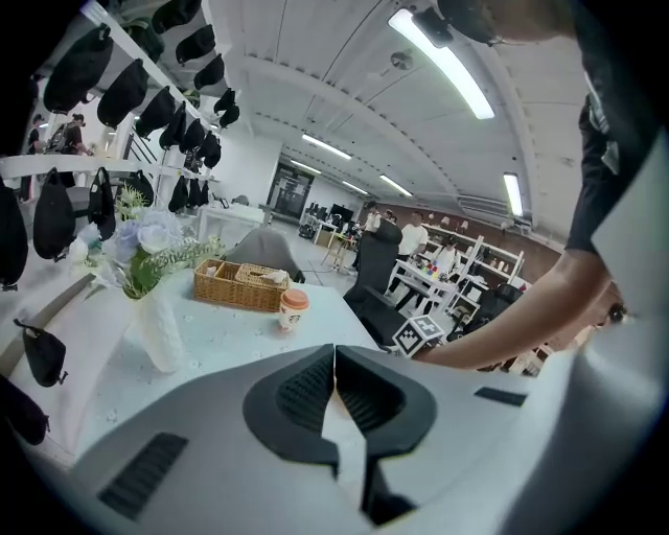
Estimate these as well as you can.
estimated depth of pixel (456, 213) - 12.2 feet
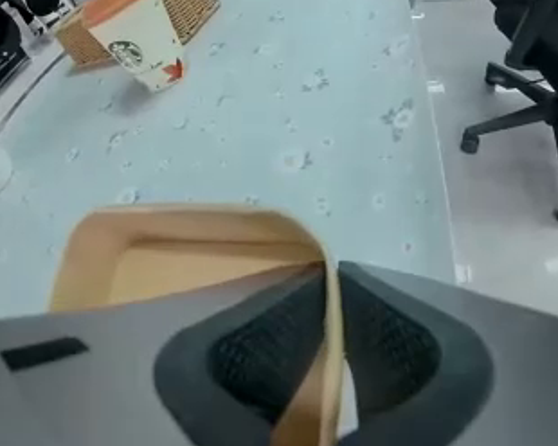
estimated depth of pixel (483, 6) - 3.1 feet
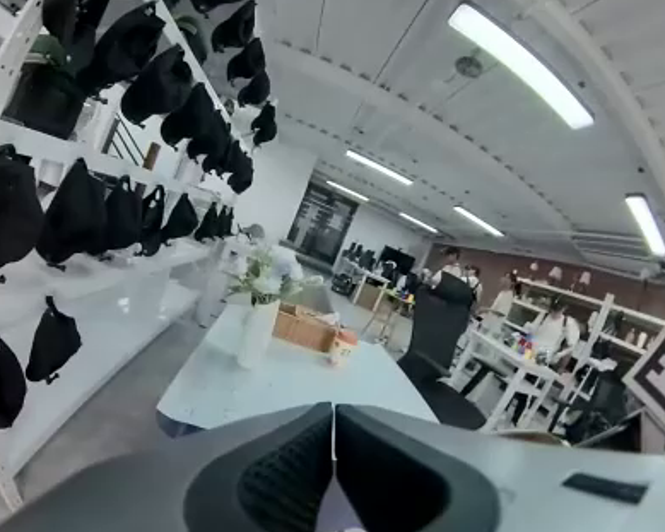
estimated depth of pixel (284, 339) - 2.9 feet
